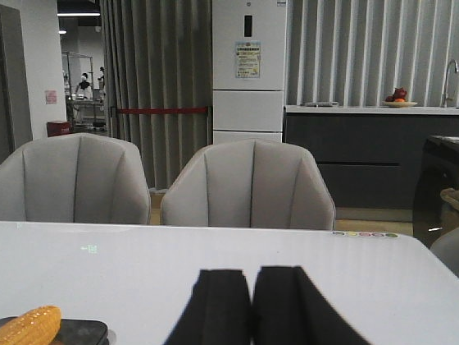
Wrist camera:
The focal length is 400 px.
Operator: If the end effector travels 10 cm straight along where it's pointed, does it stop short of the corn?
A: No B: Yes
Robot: B
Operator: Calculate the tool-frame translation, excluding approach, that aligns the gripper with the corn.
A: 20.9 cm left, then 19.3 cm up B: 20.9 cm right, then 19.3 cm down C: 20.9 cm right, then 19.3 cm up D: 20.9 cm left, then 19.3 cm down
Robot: D
